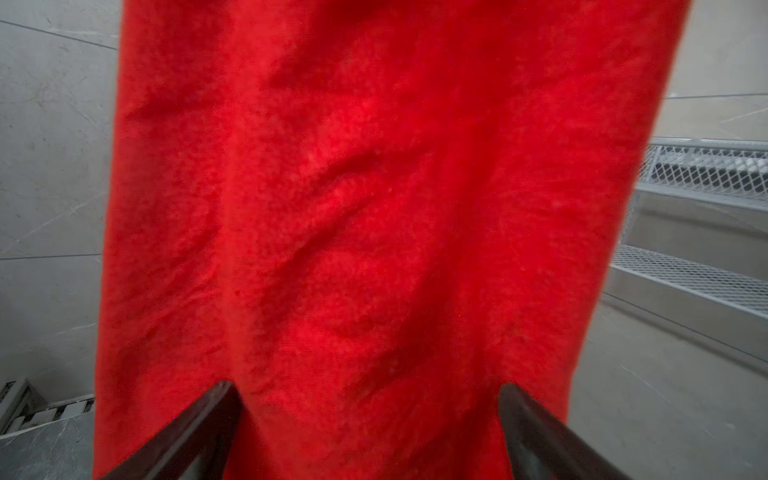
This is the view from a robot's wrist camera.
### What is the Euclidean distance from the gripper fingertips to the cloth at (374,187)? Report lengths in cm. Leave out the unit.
7

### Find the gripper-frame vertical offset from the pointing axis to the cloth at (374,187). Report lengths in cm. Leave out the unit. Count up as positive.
7

